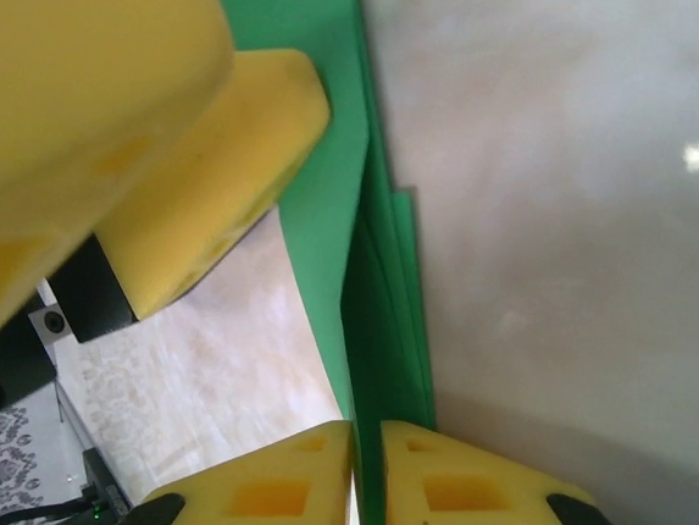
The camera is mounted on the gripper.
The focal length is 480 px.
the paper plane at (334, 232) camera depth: 10.0 cm
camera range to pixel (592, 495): 6.8 cm
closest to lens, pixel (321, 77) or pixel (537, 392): Pixel (537, 392)
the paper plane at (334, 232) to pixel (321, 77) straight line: 3.1 cm
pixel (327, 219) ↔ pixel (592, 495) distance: 6.7 cm
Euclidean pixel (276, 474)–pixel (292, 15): 8.8 cm
